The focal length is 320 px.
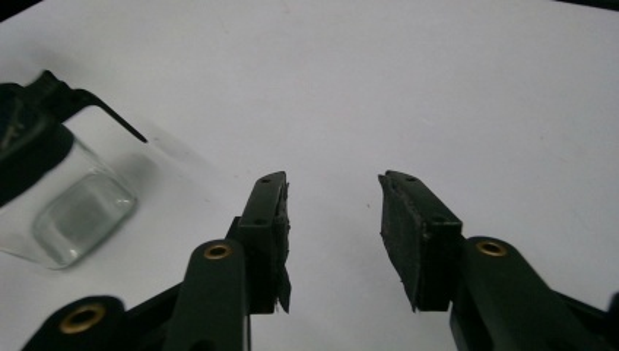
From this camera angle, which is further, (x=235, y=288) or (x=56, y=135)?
(x=56, y=135)

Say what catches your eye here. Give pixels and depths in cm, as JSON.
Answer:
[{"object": "jar", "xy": [66, 198], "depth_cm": 22.7}]

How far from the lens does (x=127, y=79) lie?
323mm

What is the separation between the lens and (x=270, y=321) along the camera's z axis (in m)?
0.178

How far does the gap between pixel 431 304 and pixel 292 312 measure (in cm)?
12.0

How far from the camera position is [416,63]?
0.283 m

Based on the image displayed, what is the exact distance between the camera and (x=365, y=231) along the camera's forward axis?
0.201 meters

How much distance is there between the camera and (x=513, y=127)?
0.232m

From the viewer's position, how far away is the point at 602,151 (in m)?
0.214

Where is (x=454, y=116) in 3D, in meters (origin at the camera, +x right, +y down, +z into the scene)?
(0.113, -0.046, 0.245)

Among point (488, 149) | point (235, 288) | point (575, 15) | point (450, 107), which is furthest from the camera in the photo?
point (575, 15)

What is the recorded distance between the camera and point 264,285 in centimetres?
7.6

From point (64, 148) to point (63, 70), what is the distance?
23.9 cm

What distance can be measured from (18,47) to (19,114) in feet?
1.059

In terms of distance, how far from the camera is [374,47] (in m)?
0.303

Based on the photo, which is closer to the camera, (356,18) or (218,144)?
(218,144)

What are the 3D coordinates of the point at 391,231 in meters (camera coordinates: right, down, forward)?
(0.025, 0.017, 0.094)
